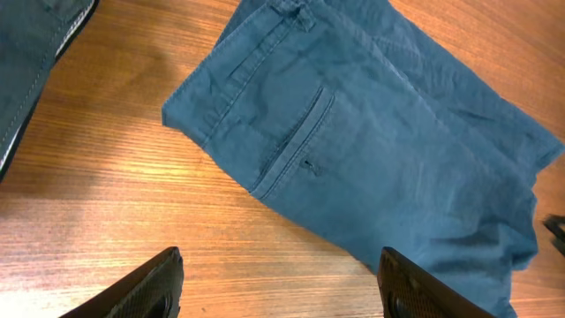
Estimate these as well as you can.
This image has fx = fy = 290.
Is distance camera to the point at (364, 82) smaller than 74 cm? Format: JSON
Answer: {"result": true}
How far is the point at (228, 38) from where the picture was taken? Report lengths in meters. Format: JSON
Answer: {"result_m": 0.247}
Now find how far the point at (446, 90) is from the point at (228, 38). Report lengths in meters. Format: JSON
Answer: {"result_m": 0.268}
